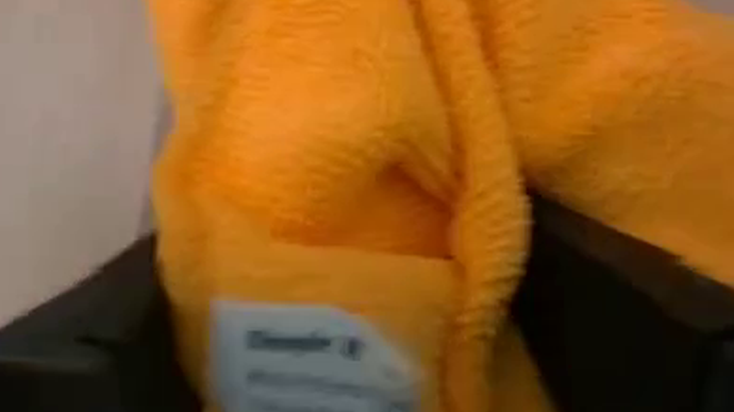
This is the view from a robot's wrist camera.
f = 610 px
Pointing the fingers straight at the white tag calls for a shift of 9 mm left and 1 mm down.
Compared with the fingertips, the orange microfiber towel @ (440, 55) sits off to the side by 9 mm right.
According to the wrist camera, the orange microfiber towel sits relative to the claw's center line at 35 mm up.
